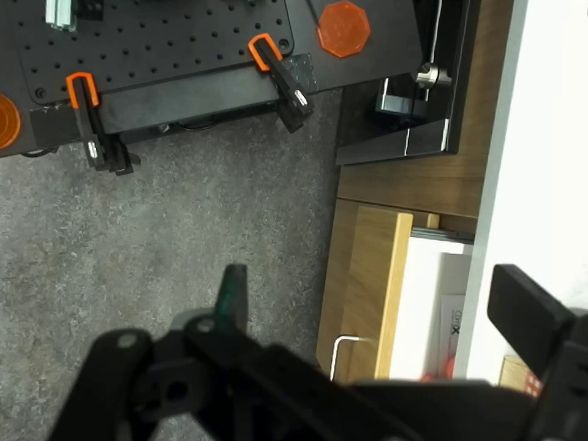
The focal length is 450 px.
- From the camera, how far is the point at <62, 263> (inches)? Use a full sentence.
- The point at <62, 263> lies at roughly 49.9 in from the camera.
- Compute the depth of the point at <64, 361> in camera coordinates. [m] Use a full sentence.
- The point at <64, 361> appears at a camera distance of 1.300 m.
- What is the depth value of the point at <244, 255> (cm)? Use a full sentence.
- From the lens, the point at <244, 255> is about 132.6 cm away.
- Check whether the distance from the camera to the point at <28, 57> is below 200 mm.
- No
